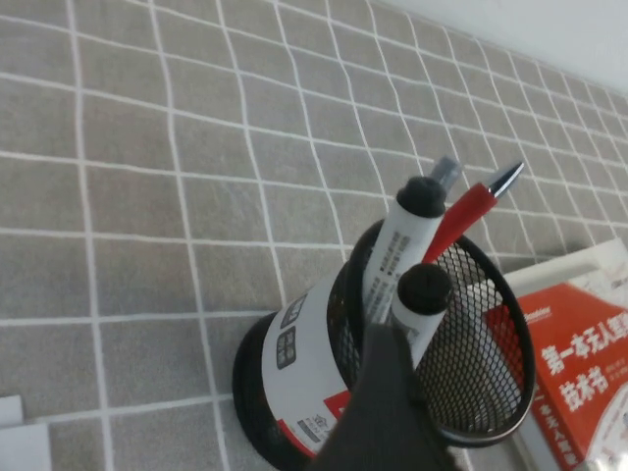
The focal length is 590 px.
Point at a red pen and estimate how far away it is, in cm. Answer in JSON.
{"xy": [461, 217], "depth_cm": 23.4}
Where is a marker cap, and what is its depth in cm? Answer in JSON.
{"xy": [424, 287], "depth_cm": 16.1}
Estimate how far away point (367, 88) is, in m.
0.44
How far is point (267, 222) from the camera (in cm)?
33.2
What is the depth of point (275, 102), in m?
0.38
